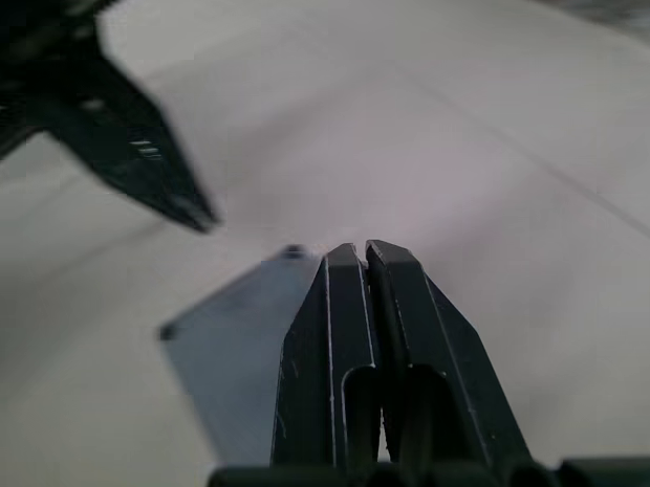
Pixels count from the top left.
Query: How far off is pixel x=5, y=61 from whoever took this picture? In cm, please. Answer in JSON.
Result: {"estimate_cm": 12.2}
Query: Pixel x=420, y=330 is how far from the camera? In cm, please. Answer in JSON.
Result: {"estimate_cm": 6.4}
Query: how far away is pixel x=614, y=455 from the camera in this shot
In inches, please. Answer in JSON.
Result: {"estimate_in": 5.7}
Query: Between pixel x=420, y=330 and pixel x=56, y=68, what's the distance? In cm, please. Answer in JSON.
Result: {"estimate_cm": 13.6}
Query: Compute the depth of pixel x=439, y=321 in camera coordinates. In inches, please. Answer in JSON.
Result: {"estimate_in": 2.6}
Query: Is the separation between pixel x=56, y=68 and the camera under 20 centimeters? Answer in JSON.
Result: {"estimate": true}
